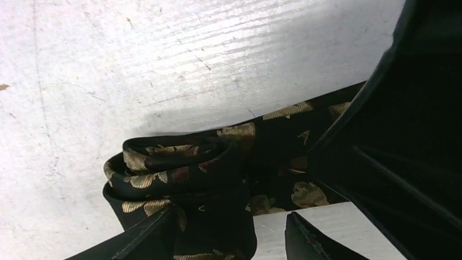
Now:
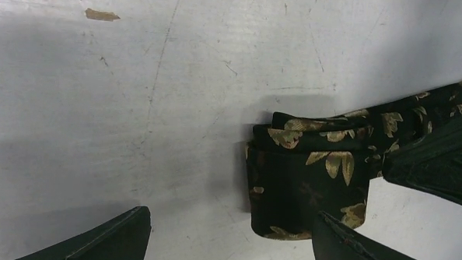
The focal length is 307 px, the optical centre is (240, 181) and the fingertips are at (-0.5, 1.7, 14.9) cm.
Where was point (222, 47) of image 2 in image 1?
[83, 82]
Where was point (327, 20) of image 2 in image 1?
[189, 10]
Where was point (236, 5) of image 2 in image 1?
[80, 42]
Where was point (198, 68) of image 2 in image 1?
[71, 104]
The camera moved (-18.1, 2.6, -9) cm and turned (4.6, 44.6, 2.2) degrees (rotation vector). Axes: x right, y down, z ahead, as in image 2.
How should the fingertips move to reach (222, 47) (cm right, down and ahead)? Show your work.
Match in image 1: (83, 82)
Lens distortion: small
Without the rotation = (83, 82) rotated by (-4.6, -44.6, -2.2) degrees = (-663, -12)
Parallax in x = -663 - 222 = -885 px
Pixels from centre = -663 - 240 = -903 px
Depth = (focal length * move right - pixels from centre * move ahead) / parallax = (307 * (-18.1) - (-903) * (-9)) / (-885) = (-5556.7 - 8127) / (-885) = -13683.7 / (-885) = 15.5 cm
Right of the camera = (x - centre x) * depth / focal length = (222 - 240) * 15.5 / 307 = -0.9 cm
Down from the camera = (y - centre y) * depth / focal length = (47 - 181) * 15.5 / 307 = -6.8 cm
Offset = (right, down, depth) - fingertips = (-0.9, -6.8, 15.5) - (-0.5, 1.7, 14.9) = (-0.4, -8.5, 0.6) cm
Between the fingers? no
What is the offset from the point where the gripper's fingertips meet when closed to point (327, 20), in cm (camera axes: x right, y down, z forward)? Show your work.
Match in image 1: (189, 10)
Lens distortion: small
Without the rotation = (189, 10) rotated by (-4.6, -44.6, -2.2) degrees = (-179, -49)
Parallax in x = -179 - 327 = -506 px
Pixels from centre = -179 - 240 = -419 px
Depth = (focal length * move right - pixels from centre * move ahead) / parallax = (307 * (-18.1) - (-419) * (-9)) / (-506) = (-5556.7 - 3771) / (-506) = -9327.7 / (-506) = 18.4 cm
Right of the camera = (x - centre x) * depth / focal length = (327 - 240) * 18.4 / 307 = 5.2 cm
Down from the camera = (y - centre y) * depth / focal length = (20 - 181) * 18.4 / 307 = -9.6 cm
Offset = (right, down, depth) - fingertips = (5.2, -9.6, 18.4) - (-0.5, 1.7, 14.9) = (5.7, -11.3, 3.5) cm
Between the fingers? no
